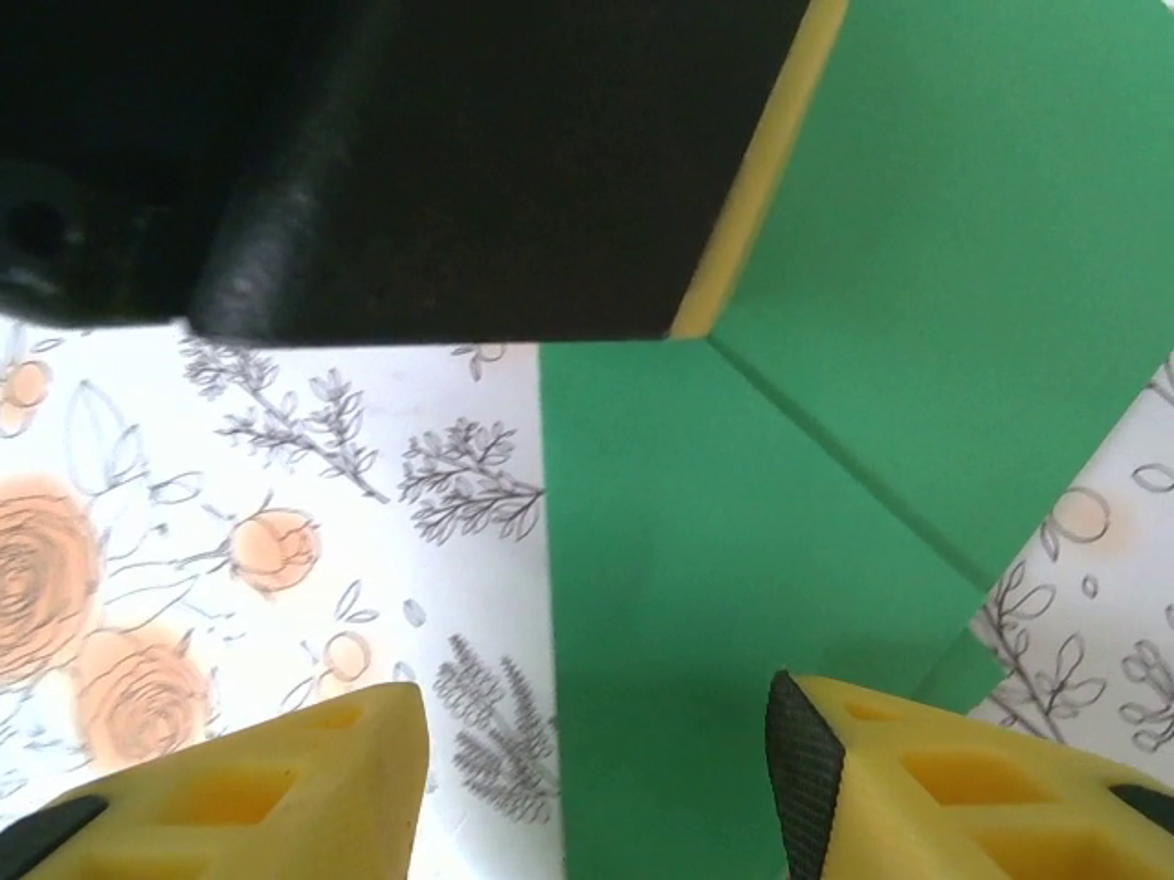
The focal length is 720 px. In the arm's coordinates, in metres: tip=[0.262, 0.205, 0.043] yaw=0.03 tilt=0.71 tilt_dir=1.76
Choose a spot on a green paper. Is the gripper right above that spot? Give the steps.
Green paper: at (723, 558)
Going straight down, the gripper lands at: (625, 691)
Gap right in the image ≈ 0.018 m
Gap up in the image ≈ 0.022 m
Image right, in the arm's axes = (cos(yaw), sin(yaw)) = (cos(0.03), sin(0.03)) = (1.000, 0.030)
Image up, in the arm's axes = (-sin(yaw), cos(yaw)) = (-0.030, 1.000)
Move = gap right * image right + gap up * image up = 0.018 * (1.000, 0.030) + 0.022 * (-0.030, 1.000) = (0.017, 0.023) m
New position = tip + move = (0.262, 0.205) + (0.017, 0.023) = (0.279, 0.228) m
Distance to move = sqrt(0.017^2 + 0.023^2) = 0.029 m
Lined up (within 0.02 m)? 0.029 >= 0.02, so no
